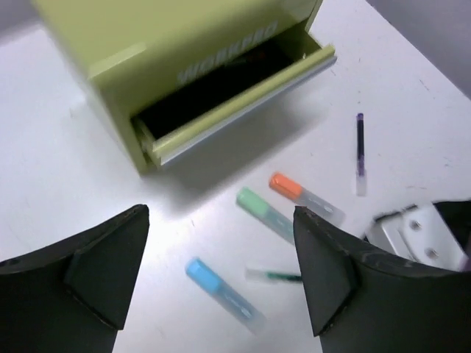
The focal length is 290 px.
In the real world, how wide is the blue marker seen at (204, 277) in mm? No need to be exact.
~23 mm
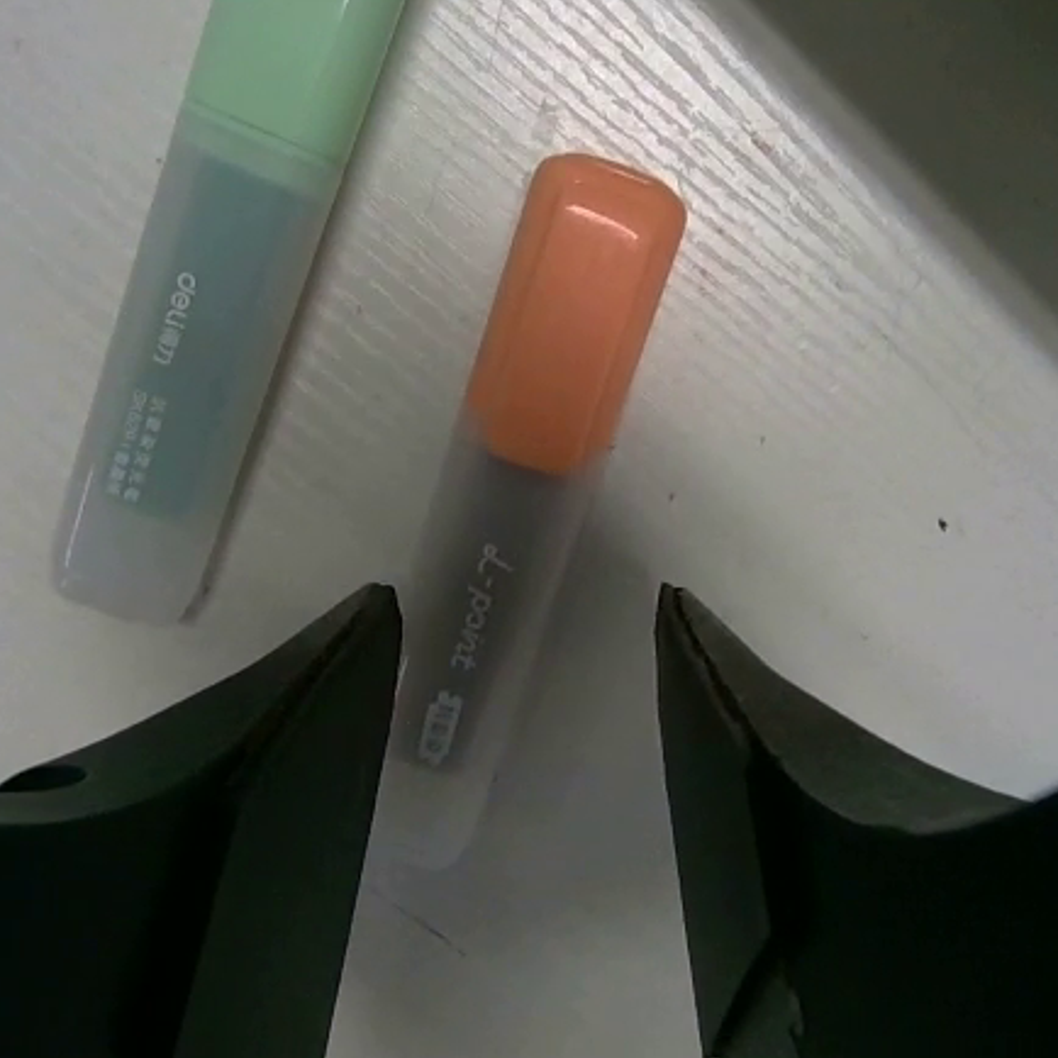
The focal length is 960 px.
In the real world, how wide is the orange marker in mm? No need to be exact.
~23 mm
